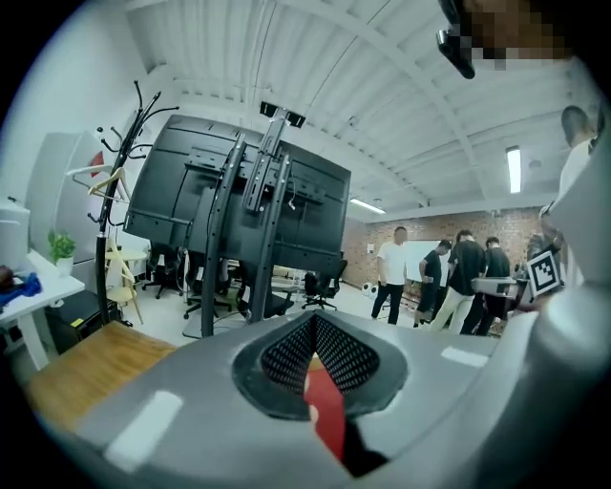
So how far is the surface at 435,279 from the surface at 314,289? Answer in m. I'd say 2.053 m.
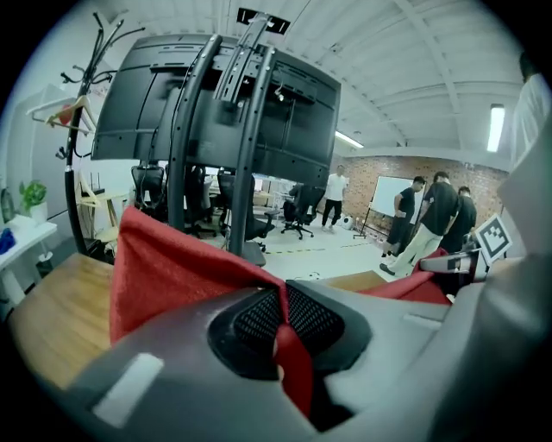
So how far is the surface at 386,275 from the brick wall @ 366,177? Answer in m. I'd say 2.907 m.
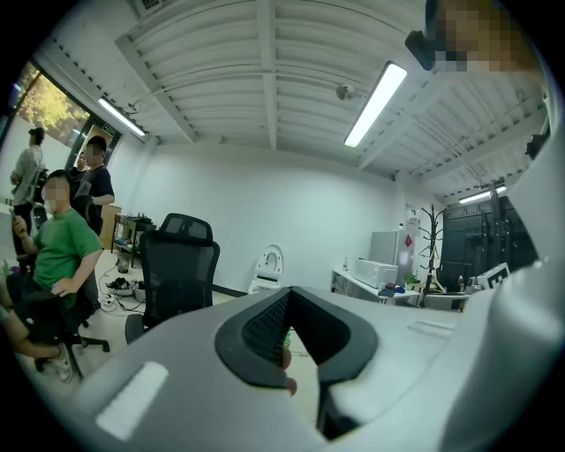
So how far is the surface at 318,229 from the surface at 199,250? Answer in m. I'd say 1.711 m.
